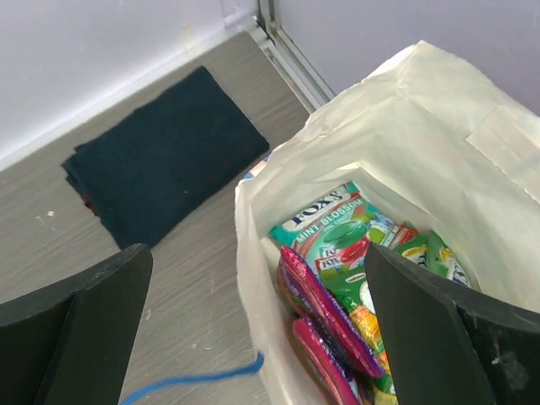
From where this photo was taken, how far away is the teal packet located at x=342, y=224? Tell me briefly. I'd say 43.4 centimeters.
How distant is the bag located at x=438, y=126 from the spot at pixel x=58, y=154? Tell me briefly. The distance is about 51.9 centimeters.
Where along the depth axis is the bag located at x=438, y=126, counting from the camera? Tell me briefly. Somewhere near 29.5 centimeters.
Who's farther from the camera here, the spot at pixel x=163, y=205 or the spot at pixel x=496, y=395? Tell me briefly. The spot at pixel x=163, y=205 sits farther back.
